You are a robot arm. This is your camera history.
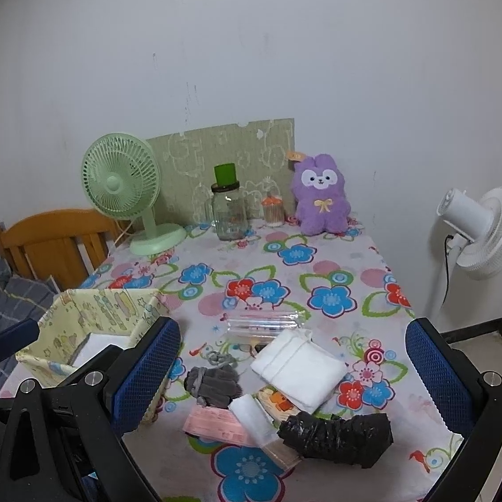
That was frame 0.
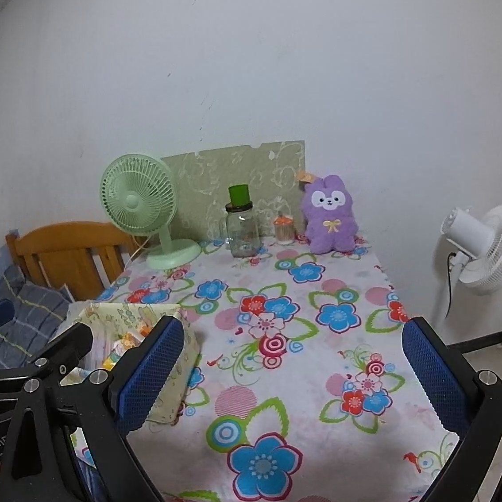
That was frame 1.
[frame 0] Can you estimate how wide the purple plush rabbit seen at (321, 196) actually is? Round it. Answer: 5 inches
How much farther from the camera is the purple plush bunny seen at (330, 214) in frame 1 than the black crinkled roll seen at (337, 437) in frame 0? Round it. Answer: 19 inches
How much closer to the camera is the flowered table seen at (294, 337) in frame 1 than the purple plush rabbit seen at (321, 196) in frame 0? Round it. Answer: 9 inches
